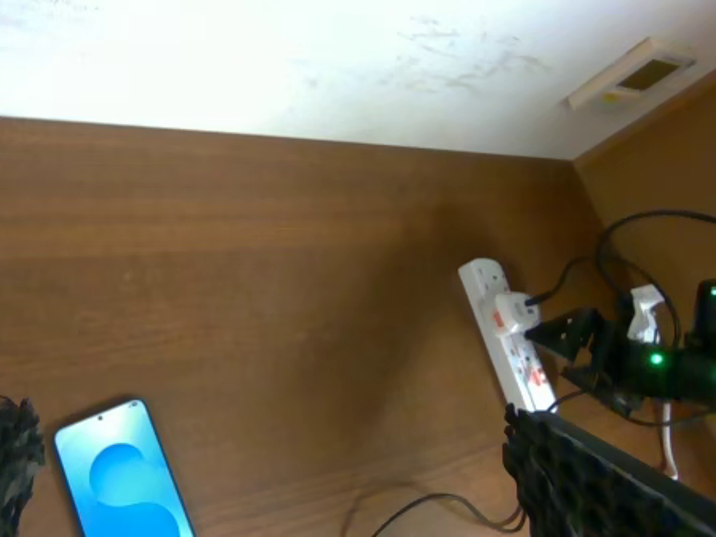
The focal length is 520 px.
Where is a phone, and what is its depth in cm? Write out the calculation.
Location: (125, 494)
Endpoints: (73, 500), (167, 466)
Apparent size = √((167 - 73)² + (500 - 466)²) = 100 px
True size ≈ 7.2 cm
Depth = focal length × true size / apparent size = 520 × 7.2 / 100 = 37.4 cm
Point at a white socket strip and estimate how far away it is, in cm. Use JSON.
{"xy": [528, 392], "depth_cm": 61.7}
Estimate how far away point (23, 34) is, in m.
0.414
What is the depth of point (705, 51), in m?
0.717
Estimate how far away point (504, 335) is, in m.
0.624
